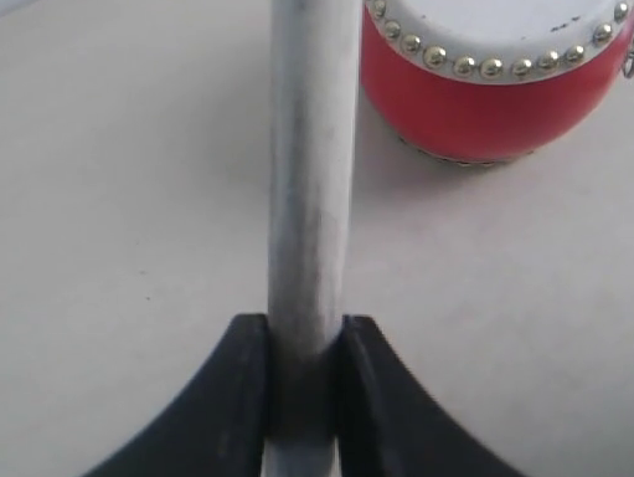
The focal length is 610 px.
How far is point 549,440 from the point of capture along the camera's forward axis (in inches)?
12.33

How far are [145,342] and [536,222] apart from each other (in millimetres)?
229

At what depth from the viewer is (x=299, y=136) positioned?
91 mm

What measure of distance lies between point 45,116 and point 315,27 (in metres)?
0.37

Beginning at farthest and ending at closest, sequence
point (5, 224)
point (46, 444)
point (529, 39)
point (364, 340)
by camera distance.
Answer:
point (5, 224), point (46, 444), point (529, 39), point (364, 340)

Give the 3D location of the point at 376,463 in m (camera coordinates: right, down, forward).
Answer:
(0.007, 0.027, 0.076)

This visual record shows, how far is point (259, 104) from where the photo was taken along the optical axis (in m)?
0.39

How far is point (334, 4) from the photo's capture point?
8.5 cm

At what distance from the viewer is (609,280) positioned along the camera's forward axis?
13.11 inches

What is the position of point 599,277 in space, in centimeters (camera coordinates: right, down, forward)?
(15.1, 2.0, 33.4)

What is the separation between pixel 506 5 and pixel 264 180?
17.0cm

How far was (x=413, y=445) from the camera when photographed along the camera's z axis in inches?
3.01

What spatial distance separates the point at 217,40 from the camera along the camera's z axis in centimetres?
40.6

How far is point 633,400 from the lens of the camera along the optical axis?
31.4cm

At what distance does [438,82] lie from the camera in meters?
0.28

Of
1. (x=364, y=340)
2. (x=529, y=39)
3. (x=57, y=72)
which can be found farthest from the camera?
(x=57, y=72)

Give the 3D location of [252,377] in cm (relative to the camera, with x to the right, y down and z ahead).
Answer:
(-1.0, 2.1, 9.3)

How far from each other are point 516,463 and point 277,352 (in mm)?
248

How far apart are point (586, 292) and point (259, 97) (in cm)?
22.3

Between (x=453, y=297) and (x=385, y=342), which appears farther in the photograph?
(x=453, y=297)

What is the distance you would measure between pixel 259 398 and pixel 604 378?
0.896 ft

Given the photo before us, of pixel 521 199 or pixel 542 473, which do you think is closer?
pixel 542 473

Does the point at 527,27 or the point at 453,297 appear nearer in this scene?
the point at 527,27
